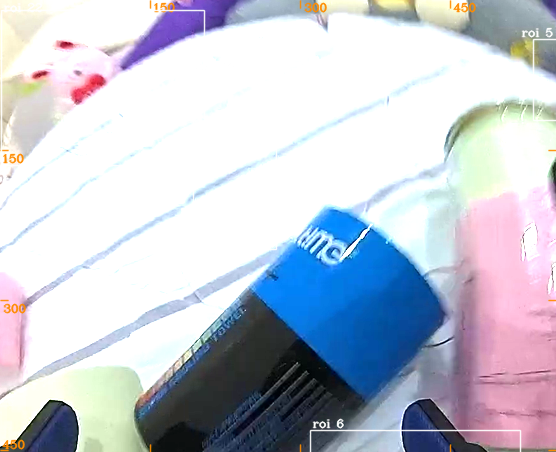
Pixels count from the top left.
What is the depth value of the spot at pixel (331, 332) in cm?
11.0
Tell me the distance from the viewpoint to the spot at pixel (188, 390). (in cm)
11.6
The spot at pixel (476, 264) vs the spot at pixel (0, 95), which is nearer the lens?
spot at pixel (476, 264)
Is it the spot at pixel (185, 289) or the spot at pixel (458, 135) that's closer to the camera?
spot at pixel (458, 135)
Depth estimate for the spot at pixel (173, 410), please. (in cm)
11.5
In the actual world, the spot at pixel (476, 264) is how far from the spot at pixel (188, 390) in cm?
10.5
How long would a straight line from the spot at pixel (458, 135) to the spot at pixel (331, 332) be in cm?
9.8
